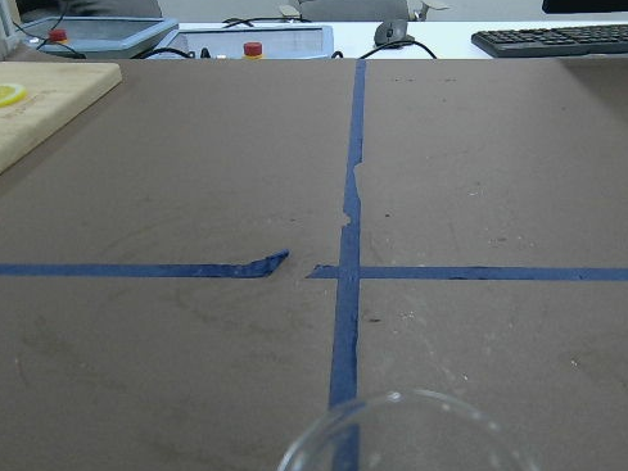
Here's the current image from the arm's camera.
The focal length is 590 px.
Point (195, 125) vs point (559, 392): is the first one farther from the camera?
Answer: yes
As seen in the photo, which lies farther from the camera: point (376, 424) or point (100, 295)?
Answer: point (100, 295)
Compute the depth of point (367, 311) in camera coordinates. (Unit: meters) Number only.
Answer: 0.272
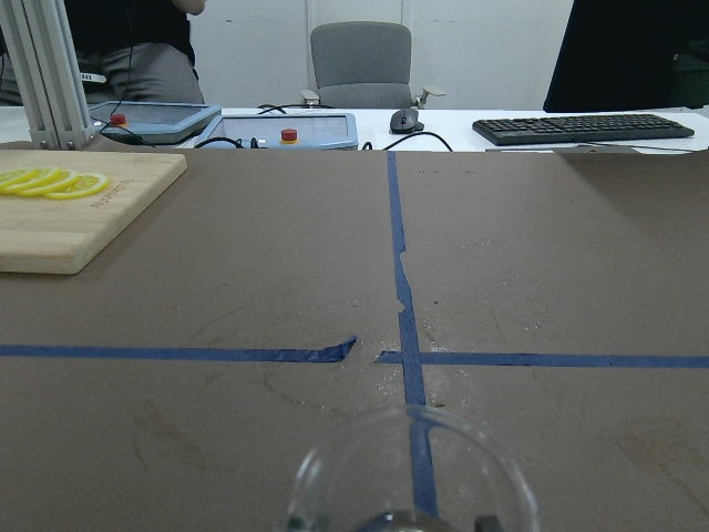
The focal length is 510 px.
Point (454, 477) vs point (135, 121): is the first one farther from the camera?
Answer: no
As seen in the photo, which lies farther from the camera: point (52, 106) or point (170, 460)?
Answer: point (52, 106)
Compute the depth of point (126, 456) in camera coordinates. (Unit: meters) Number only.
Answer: 0.235
